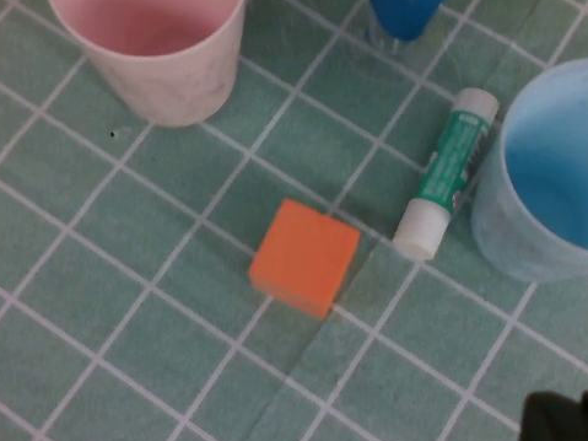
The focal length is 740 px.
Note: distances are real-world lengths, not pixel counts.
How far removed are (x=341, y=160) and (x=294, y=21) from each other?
81 mm

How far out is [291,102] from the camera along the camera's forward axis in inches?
15.02

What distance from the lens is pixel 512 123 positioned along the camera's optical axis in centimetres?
32.6

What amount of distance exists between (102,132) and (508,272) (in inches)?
8.30

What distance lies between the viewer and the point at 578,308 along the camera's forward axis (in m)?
0.358

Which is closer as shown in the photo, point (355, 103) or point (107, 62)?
point (107, 62)

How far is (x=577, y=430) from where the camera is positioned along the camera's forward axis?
99 millimetres

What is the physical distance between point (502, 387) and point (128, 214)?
0.643 feet

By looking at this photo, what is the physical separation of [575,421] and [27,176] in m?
0.316

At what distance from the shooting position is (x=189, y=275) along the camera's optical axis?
1.164 ft

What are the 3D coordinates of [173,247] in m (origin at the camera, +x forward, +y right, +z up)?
(0.359, -0.059, -0.013)

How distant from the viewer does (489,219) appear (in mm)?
340

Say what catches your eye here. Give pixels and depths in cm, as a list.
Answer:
- light-blue cup (582, 183): 37.2 cm

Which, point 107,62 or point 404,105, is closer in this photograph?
point 107,62

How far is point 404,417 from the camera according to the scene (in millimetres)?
340

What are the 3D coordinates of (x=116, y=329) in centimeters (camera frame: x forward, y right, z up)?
(34.5, -8.4, -5.1)

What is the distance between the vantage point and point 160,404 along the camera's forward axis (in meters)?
0.341
